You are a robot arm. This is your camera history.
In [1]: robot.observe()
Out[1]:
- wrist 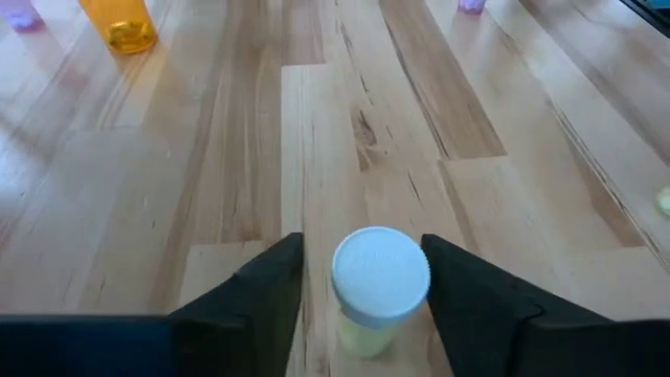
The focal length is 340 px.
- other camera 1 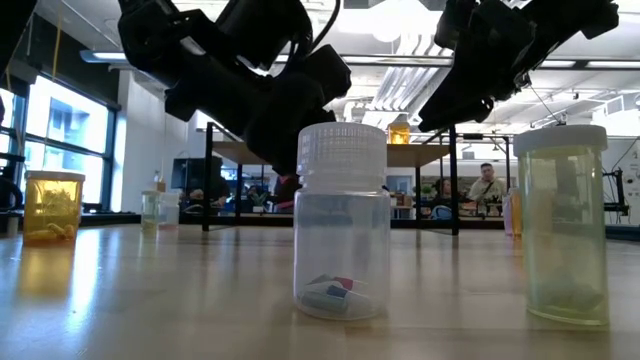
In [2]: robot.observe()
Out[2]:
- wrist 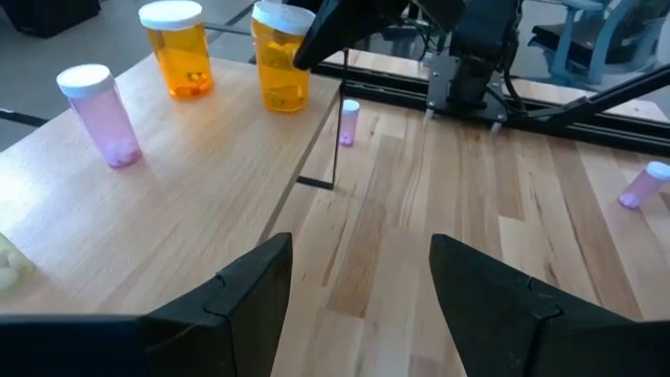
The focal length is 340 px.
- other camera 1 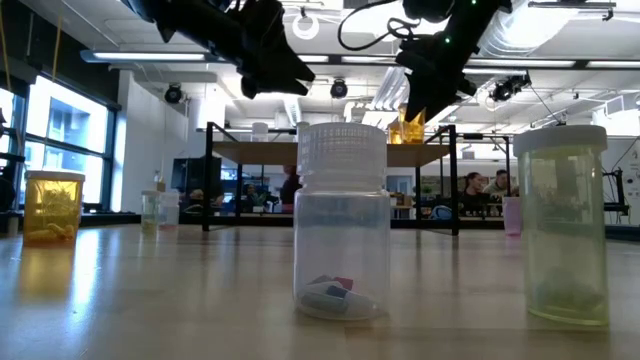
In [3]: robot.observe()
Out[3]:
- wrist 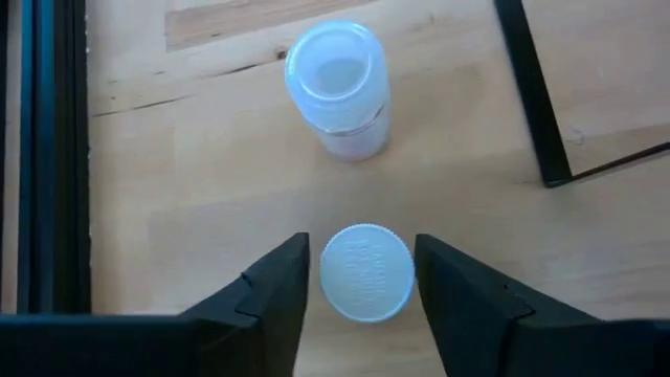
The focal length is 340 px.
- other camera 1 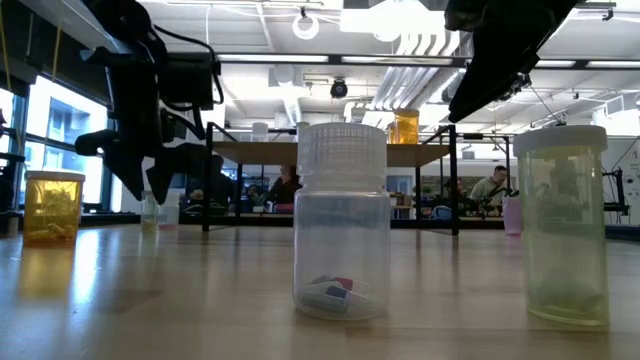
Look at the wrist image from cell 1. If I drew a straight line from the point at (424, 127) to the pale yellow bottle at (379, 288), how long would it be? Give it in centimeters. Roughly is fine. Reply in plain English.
The 3D distance between the point at (424, 127) and the pale yellow bottle at (379, 288) comes to 15 centimetres.

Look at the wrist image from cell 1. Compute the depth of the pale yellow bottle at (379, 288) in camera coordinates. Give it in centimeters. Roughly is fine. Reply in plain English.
The pale yellow bottle at (379, 288) has a depth from the camera of 9 centimetres.

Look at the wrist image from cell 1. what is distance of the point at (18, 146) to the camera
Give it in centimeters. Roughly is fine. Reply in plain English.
Looking through the camera, the point at (18, 146) is about 20 centimetres away.

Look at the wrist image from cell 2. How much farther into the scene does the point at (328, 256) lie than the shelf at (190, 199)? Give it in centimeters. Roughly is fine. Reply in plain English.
Depth-wise, the point at (328, 256) exceeds the shelf at (190, 199) by 15 centimetres.

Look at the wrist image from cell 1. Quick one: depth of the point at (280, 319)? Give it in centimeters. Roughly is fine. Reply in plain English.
Relative to the camera, the point at (280, 319) sits at a depth of 7 centimetres.

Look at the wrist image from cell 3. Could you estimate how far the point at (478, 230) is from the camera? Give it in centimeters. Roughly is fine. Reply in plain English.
The camera sees the point at (478, 230) at a depth of 15 centimetres.

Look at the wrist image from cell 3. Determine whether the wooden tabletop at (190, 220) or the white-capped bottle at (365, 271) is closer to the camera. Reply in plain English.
Of the wooden tabletop at (190, 220) and the white-capped bottle at (365, 271), the camera is closer to the white-capped bottle.

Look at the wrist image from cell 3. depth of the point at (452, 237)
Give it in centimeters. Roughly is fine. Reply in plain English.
The distance between the lens and the point at (452, 237) is 15 centimetres.

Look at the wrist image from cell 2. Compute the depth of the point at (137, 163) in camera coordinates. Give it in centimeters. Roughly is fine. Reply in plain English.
The point at (137, 163) is at a depth of 23 centimetres.

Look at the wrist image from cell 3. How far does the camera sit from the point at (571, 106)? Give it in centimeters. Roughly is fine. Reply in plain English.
The point at (571, 106) sits 15 centimetres from the camera.

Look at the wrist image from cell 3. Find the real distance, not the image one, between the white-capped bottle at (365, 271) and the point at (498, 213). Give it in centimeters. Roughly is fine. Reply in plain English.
From the white-capped bottle at (365, 271) to the point at (498, 213) it is 9 centimetres.

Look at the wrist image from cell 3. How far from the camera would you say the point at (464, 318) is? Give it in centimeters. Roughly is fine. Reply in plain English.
The depth of the point at (464, 318) is 7 centimetres.

